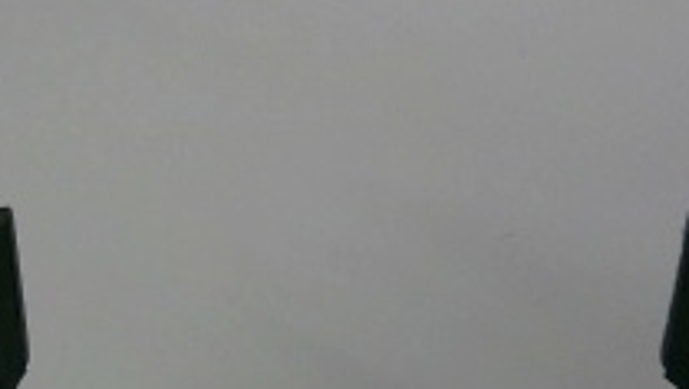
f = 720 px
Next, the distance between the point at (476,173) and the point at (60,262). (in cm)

15.5 cm or so.

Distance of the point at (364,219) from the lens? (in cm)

About 25.9 cm.

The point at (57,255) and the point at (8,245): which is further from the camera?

Probably the point at (57,255).

